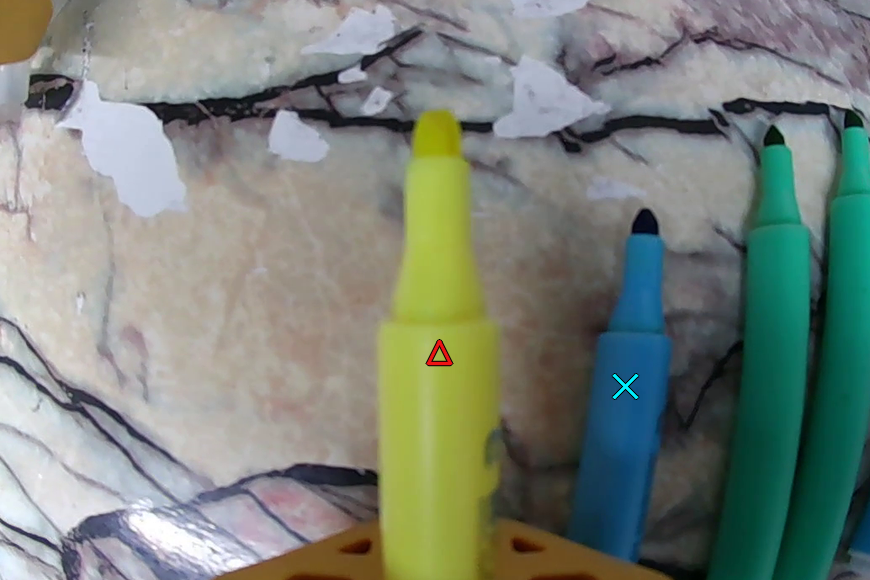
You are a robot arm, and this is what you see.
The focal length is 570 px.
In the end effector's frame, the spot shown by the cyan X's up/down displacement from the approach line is 1.4 centimeters up.
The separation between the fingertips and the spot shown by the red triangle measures 4.7 centimeters.
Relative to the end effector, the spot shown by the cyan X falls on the right.
